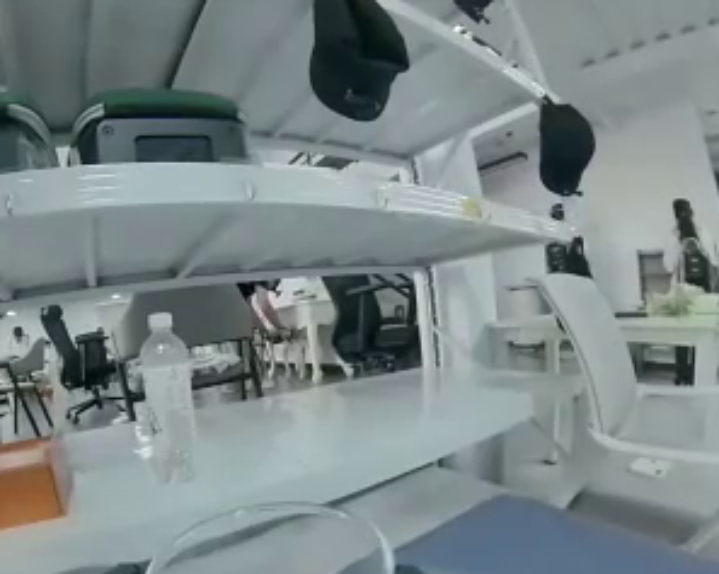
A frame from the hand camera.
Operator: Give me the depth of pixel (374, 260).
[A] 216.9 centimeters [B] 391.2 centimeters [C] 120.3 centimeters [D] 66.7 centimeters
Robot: [C]
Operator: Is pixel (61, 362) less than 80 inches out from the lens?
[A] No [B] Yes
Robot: [A]
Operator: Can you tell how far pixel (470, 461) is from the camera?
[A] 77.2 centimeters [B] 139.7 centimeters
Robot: [B]
